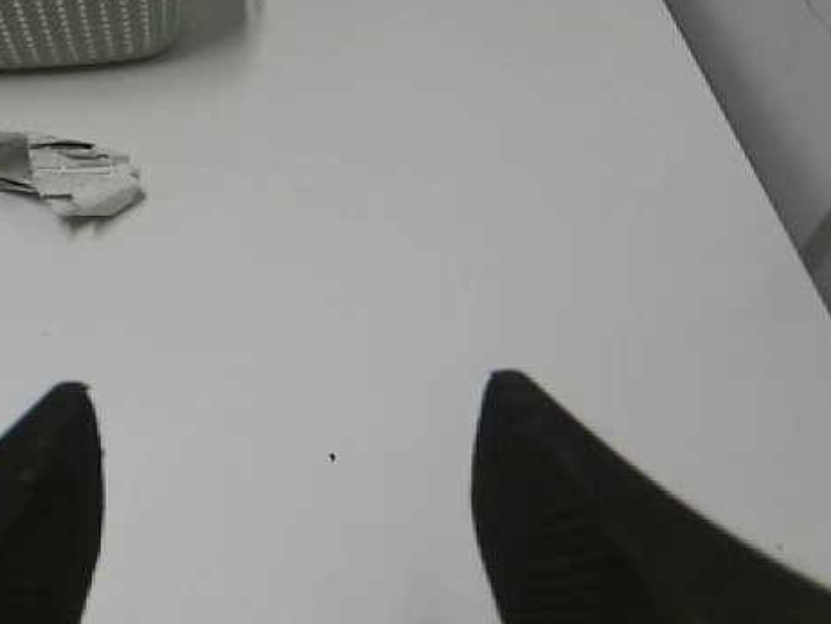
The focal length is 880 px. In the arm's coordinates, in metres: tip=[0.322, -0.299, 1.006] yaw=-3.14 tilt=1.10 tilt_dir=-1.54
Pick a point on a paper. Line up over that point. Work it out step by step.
Paper: at (54, 173)
Spot straight below the gripper: below the picture
Gap right in the picture: about -0.127 m
Gap up in the picture: about 0.259 m
Picture right, in the arm's axes = (cos(yaw), sin(yaw)) = (cos(-3.14), sin(-3.14)) = (-1.000, -0.002)
Picture up, in the arm's axes = (-sin(yaw), cos(yaw)) = (0.002, -1.000)
Move = gap right * picture right + gap up * picture up = -0.127 * (-1.000, -0.002) + 0.259 * (0.002, -1.000) = (0.128, -0.259) m
Goal = tip + move = (0.322, -0.299) + (0.128, -0.259) = (0.450, -0.558) m
Length of the move = sqrt(0.128^2 + (-0.259)^2) = 0.289 m
Already lined up (within 0.02 m)? 0.289 >= 0.02, so no
